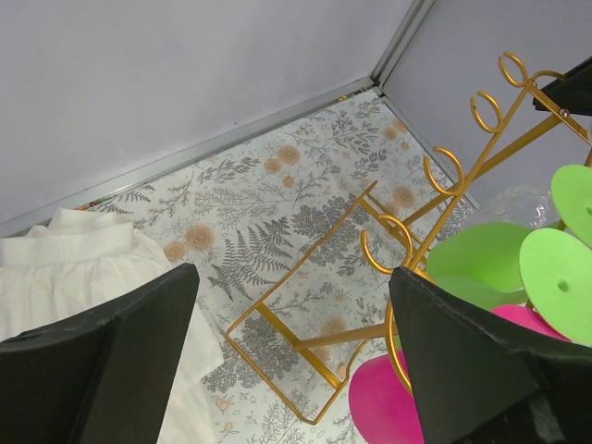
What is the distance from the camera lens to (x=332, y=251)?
0.57 m

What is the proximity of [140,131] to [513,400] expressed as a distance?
52.6 cm

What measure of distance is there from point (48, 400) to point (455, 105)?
0.77m

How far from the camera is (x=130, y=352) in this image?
9.2 cm

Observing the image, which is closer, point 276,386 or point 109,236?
point 109,236

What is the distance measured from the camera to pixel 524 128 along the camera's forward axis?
2.026 ft

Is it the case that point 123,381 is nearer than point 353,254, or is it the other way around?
point 123,381

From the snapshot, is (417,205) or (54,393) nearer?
(54,393)

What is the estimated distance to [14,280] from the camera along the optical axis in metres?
0.39

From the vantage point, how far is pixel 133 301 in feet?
0.33

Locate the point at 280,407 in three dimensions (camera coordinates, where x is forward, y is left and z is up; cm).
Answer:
(46.2, 2.3, -23.3)

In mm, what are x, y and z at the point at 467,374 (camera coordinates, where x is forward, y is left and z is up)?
(81, -39, -34)

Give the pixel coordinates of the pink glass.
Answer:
[379,398]

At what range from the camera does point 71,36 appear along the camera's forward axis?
0.33m

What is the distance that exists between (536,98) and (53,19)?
1.424 ft

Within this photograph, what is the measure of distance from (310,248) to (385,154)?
25.6 centimetres

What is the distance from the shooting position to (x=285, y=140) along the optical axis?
638mm

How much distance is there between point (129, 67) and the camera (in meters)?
0.39
